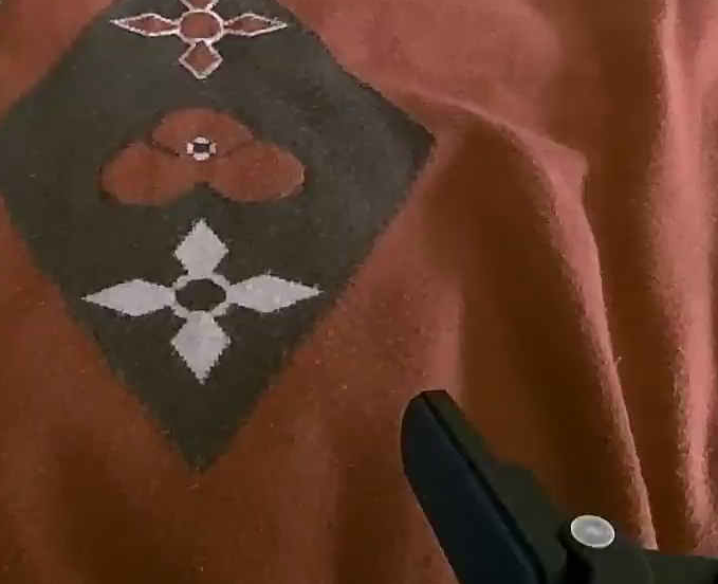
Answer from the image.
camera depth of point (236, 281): 0.204 m.
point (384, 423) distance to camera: 0.186 m.
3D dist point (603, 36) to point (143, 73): 0.232 m.
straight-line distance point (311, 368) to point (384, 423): 0.027 m.
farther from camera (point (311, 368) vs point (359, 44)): Point (359, 44).
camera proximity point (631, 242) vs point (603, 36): Point (631, 242).
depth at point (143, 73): 0.245 m.
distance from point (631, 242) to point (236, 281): 0.153 m.
